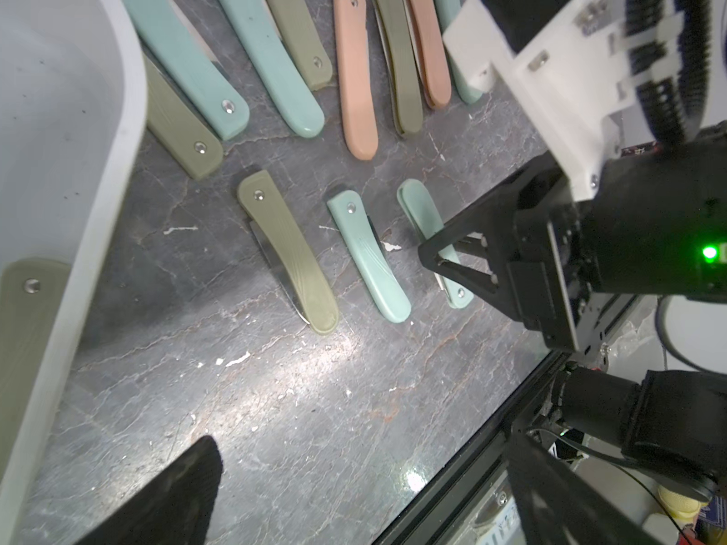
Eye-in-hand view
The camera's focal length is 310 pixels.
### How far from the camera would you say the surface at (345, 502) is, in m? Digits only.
0.215

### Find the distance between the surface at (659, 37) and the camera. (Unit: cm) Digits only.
9.8

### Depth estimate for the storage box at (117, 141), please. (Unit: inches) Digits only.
3.7

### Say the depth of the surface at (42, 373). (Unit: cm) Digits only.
8.7

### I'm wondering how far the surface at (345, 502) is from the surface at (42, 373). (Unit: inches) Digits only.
7.8

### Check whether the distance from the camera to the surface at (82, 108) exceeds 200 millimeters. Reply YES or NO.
NO

